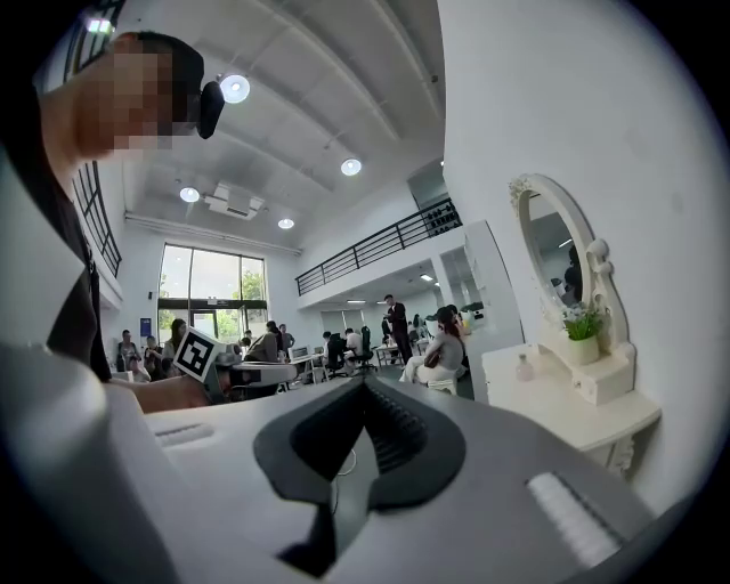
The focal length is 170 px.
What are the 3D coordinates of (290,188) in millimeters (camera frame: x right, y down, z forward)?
(-2311, -3237, 4665)

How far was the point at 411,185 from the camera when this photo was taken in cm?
476.9

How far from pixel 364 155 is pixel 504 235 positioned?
193.34 inches

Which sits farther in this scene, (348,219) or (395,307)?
(348,219)

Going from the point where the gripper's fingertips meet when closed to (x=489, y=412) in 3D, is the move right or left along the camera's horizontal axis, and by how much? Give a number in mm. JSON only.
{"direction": "right", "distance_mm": 61}

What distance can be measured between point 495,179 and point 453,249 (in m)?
3.211

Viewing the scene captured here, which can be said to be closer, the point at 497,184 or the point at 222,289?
the point at 497,184

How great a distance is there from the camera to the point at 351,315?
7.041m

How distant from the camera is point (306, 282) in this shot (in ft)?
21.418

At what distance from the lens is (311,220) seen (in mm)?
6194

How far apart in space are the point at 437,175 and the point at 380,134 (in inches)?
81.33

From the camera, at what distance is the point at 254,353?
2541 millimetres

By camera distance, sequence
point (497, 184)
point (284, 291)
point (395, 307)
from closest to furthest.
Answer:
point (497, 184) < point (395, 307) < point (284, 291)

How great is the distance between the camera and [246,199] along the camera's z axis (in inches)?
158.47

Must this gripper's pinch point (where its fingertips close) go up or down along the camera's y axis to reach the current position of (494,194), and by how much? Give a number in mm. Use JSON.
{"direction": "up", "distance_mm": 737}

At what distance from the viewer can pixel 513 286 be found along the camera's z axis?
51.66 inches

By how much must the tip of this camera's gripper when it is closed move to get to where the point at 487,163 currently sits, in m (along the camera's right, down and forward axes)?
(0.788, -0.869, 0.693)

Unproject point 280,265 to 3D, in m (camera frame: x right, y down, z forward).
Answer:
(-3.250, -1.046, 6.212)

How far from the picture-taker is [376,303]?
22.273 feet

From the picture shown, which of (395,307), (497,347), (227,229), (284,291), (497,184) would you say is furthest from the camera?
(284,291)

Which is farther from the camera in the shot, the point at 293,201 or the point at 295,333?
the point at 295,333

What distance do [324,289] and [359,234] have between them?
2.223m

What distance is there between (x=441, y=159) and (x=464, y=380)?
5.391m

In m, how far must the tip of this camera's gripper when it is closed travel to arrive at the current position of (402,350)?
3.771

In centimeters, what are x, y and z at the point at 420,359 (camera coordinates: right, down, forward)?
(65.2, 78.8, 187.7)

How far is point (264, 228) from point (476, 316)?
7.055 meters

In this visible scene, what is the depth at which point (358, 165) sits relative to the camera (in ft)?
12.954
